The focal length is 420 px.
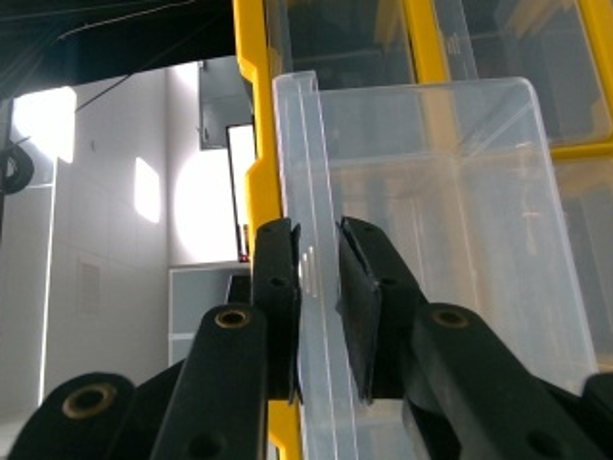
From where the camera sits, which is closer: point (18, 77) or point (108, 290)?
point (18, 77)

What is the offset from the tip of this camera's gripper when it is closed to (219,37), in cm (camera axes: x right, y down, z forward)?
(-27.9, -61.9, 118.3)

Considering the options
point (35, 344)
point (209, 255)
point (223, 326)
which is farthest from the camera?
point (209, 255)

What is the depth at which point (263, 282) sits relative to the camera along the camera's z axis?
0.262 ft

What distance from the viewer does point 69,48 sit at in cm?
127.6

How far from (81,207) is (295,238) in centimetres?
306.4

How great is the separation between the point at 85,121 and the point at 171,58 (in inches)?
75.84

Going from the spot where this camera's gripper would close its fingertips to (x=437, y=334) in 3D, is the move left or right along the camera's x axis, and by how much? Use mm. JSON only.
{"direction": "right", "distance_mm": 20}

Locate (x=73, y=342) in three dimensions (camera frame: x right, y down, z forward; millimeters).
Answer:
(-1471, 711, 2499)

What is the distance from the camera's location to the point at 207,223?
3887mm

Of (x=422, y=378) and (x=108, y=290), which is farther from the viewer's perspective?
(x=108, y=290)

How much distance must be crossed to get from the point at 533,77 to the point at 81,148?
3092mm

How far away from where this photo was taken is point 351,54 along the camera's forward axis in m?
0.25

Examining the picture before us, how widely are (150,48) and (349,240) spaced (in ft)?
4.69

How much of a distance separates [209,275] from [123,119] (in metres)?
1.95

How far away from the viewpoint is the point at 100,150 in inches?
118.72

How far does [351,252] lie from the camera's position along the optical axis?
9.0cm

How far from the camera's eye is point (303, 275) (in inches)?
3.60

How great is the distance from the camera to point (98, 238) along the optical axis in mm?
2896

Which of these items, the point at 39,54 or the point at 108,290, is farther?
the point at 108,290

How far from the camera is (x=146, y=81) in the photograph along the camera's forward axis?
370.9 centimetres

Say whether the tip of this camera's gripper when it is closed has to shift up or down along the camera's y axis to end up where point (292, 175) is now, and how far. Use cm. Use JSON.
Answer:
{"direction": "up", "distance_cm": 1.9}

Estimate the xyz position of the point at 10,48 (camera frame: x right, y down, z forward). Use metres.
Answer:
(-0.953, -0.585, 1.250)

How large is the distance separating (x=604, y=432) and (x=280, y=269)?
55 millimetres

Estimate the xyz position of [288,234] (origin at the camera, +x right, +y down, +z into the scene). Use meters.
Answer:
(-0.004, 0.001, 0.093)

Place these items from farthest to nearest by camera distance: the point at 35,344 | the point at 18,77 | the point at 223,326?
1. the point at 35,344
2. the point at 18,77
3. the point at 223,326

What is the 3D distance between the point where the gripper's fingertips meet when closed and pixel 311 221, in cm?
2.2
